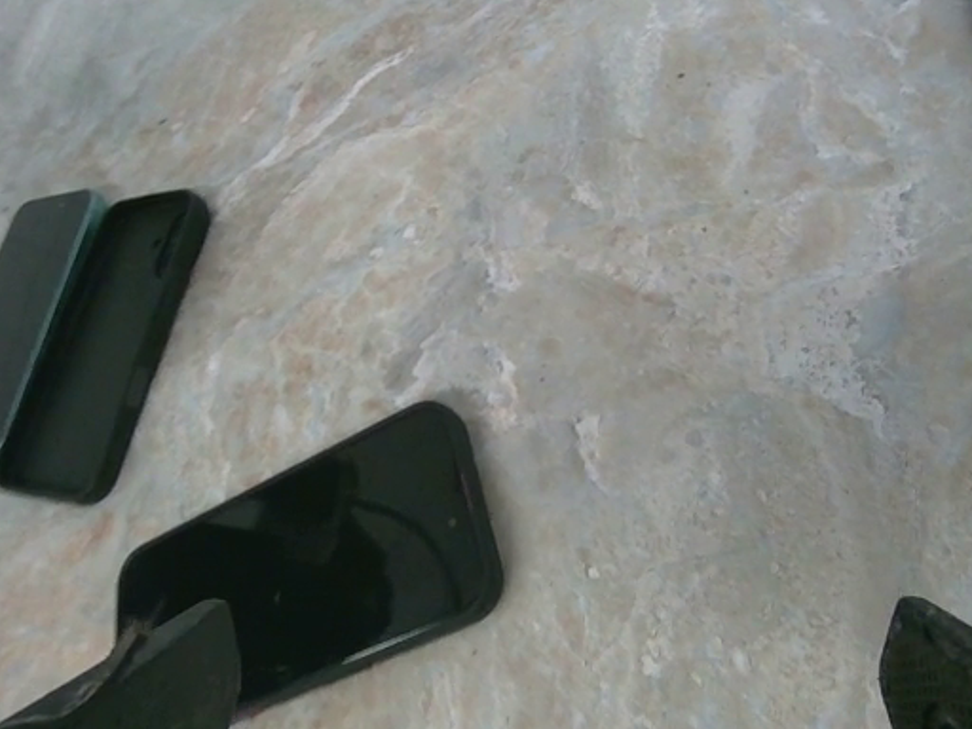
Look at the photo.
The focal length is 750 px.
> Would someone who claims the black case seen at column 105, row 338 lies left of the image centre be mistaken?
no
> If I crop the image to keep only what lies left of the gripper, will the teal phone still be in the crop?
yes
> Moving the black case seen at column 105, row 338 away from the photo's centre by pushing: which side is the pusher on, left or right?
right
